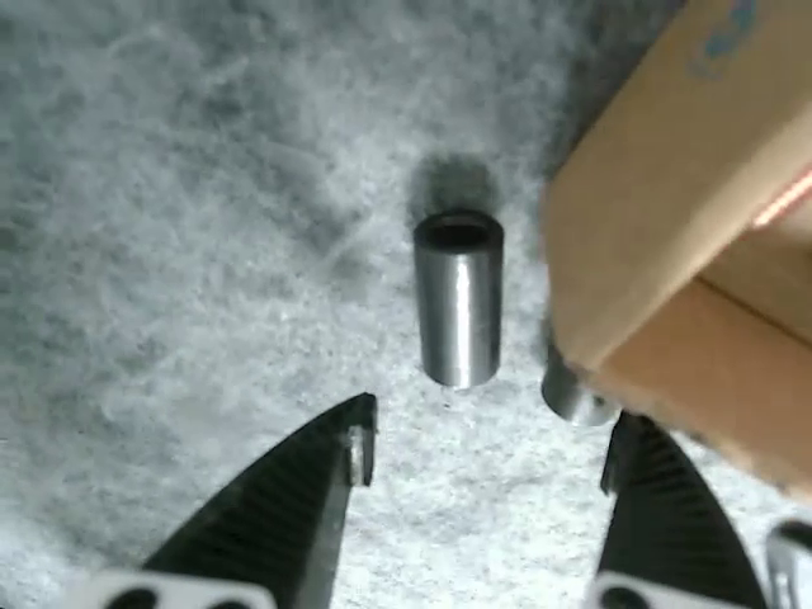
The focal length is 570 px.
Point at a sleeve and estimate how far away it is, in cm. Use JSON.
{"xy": [457, 301], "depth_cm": 11.5}
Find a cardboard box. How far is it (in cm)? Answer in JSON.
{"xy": [673, 254], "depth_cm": 6.7}
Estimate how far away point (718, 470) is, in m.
0.153
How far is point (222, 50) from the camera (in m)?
0.109
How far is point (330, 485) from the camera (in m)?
0.098
